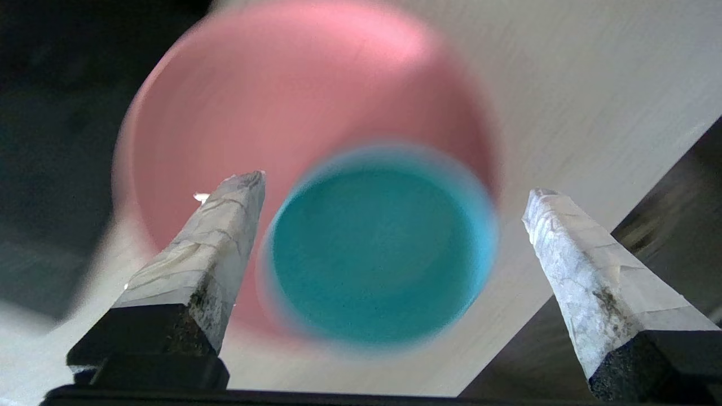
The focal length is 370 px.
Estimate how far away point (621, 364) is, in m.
0.077
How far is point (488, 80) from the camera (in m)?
0.210
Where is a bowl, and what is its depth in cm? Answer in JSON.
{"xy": [378, 254], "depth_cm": 23.5}
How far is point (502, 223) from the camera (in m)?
0.245
